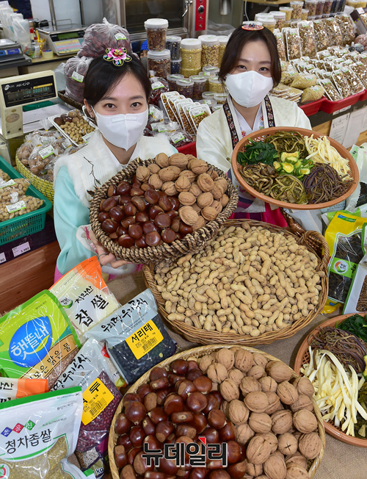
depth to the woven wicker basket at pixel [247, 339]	95.4 cm
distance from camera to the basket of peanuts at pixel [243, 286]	102.6 cm
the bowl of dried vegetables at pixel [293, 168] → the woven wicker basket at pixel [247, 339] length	47.4 cm
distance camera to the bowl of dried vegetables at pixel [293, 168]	121.3 cm
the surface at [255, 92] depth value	129.9 cm
